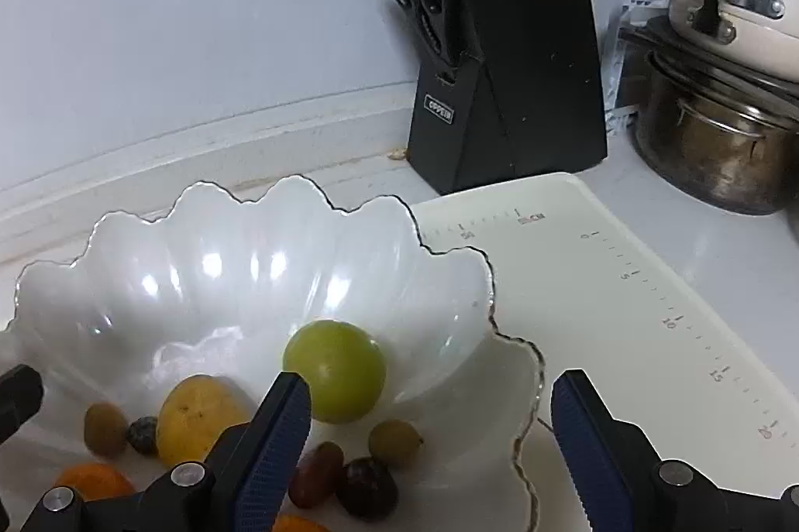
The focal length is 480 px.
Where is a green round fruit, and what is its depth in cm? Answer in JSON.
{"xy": [339, 362], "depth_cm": 19.8}
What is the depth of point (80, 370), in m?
0.217
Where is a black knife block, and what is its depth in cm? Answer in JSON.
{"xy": [520, 106], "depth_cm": 34.5}
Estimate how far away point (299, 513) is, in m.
0.181
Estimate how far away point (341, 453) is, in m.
0.196
